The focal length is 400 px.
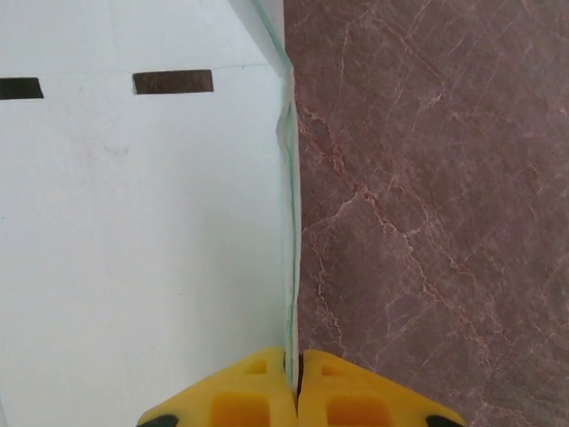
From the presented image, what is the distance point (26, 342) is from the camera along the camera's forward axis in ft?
0.450

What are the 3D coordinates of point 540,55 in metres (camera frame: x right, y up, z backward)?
(0.132, 0.082, -0.202)

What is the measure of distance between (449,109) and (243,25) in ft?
0.338

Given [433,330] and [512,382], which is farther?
[512,382]

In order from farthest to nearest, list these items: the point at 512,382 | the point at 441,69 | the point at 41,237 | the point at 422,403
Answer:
the point at 512,382 > the point at 441,69 > the point at 41,237 > the point at 422,403

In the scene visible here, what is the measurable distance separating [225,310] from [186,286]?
1.6 cm

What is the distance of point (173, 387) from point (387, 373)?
10.5 cm

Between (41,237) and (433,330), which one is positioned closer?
(41,237)

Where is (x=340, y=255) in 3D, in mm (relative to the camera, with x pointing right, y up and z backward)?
(25, -19, -180)

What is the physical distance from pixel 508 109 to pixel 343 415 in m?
0.188

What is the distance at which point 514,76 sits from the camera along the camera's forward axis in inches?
7.82

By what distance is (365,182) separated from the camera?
0.588 feet

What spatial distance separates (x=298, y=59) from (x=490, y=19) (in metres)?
0.102

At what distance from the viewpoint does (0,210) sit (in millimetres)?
130

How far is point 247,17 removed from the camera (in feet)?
0.502

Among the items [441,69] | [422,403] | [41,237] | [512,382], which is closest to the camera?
[422,403]

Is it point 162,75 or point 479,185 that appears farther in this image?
point 479,185

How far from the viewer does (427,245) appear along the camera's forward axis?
194 millimetres

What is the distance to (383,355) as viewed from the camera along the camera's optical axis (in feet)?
0.634

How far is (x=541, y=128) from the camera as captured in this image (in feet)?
0.683

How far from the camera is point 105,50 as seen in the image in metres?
0.139

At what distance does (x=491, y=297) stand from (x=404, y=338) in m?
0.056

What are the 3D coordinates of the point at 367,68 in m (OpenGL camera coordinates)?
(0.036, 0.063, -0.173)
